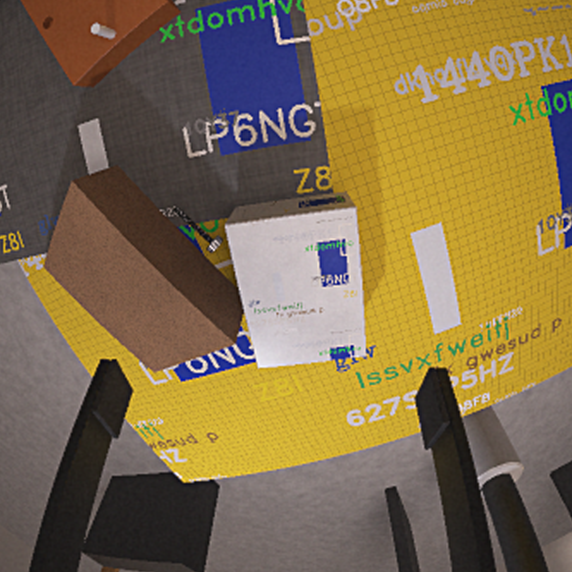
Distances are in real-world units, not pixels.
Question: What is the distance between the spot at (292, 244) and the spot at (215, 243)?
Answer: 7 centimeters

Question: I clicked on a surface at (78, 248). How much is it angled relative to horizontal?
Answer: 26 deg

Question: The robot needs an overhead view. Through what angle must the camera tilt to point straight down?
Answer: 26 deg

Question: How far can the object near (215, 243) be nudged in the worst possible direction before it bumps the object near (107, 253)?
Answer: 1 centimeter

